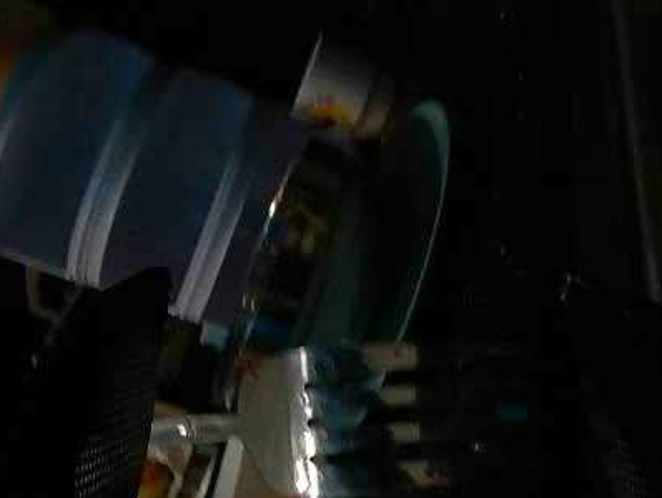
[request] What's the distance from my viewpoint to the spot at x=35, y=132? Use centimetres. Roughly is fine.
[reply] Around 53 centimetres.
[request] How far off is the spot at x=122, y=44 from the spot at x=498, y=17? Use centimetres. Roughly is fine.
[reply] Around 37 centimetres.
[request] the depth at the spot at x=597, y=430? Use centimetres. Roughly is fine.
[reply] Around 9 centimetres.
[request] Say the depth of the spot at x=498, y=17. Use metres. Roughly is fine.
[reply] Around 0.37 metres.
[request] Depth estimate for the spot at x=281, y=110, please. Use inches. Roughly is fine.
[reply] Around 24 inches.
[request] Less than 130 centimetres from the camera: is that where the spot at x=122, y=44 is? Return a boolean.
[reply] True
